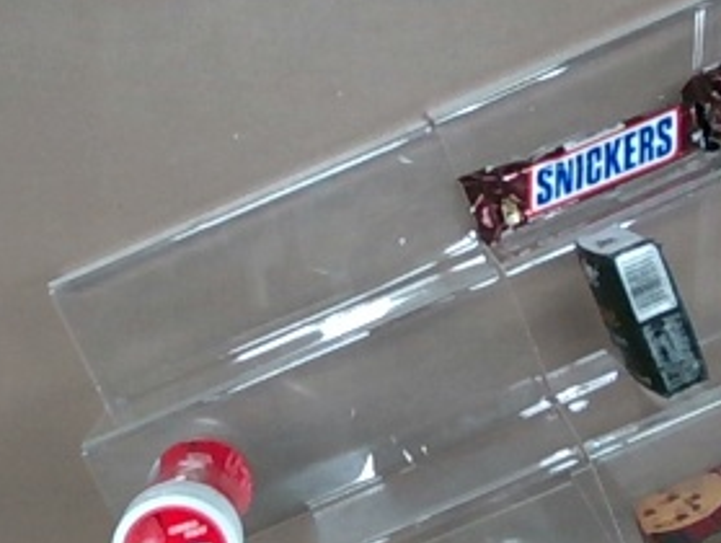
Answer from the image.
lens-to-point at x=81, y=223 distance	581 mm
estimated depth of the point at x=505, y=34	572 mm
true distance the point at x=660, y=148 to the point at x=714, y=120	31 mm
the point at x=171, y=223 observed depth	579 mm
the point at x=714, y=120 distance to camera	506 mm
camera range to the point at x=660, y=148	506 mm
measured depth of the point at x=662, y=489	454 mm
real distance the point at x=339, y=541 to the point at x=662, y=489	164 mm
